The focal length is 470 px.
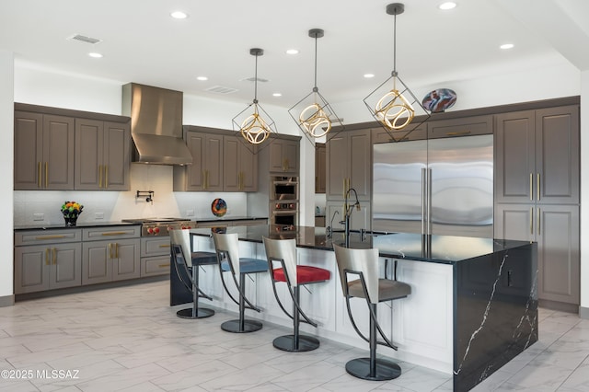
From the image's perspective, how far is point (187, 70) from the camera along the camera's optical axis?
5.87m

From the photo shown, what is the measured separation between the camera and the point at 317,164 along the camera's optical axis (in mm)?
9195

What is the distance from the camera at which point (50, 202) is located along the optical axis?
6137 mm

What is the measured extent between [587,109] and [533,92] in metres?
0.90

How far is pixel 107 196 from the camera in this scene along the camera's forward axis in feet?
21.8

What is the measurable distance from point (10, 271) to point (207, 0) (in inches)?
147

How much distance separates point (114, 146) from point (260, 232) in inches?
110

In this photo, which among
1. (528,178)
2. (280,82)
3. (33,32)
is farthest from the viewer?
(280,82)

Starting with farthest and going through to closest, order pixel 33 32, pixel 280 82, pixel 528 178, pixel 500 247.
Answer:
pixel 280 82 > pixel 528 178 > pixel 33 32 > pixel 500 247

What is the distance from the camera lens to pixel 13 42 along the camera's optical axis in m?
4.85

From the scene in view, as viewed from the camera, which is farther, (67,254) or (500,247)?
(67,254)

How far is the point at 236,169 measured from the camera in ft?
25.6

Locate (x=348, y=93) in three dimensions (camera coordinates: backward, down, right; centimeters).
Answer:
(-721, -157, 83)

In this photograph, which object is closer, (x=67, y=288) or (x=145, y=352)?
(x=145, y=352)

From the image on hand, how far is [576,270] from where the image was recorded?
5.08 metres

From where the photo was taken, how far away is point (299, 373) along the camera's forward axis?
10.7 feet

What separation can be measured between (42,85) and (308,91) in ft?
11.8

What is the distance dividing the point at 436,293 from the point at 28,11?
13.2 ft

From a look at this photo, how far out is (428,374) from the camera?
326cm

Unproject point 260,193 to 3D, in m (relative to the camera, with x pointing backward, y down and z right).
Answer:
(-8.17, -0.04, -0.58)

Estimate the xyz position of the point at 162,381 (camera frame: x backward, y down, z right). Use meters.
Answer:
(-3.13, 1.23, -0.88)

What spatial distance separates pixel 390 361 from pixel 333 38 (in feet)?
9.97

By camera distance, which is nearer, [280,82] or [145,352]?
[145,352]
